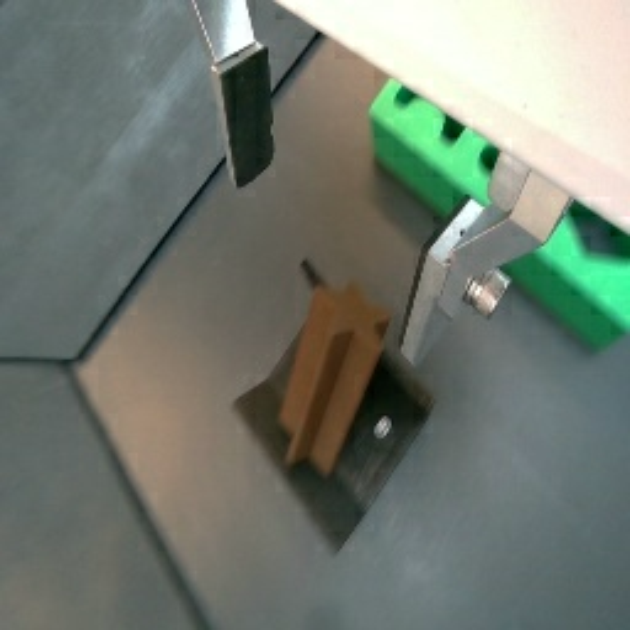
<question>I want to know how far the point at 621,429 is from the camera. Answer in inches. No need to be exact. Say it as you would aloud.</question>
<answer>Eleven inches</answer>
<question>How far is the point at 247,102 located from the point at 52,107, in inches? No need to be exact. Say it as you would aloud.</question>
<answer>Thirteen inches</answer>
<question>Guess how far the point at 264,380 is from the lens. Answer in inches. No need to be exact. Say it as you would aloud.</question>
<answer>Fourteen inches</answer>
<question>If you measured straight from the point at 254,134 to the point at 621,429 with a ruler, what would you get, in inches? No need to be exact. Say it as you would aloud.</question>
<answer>Twelve inches</answer>
